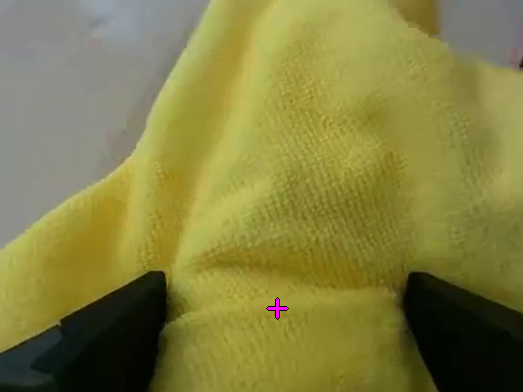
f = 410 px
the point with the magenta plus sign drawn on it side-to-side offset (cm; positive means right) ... -0.4
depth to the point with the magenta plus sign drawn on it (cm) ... 9.4
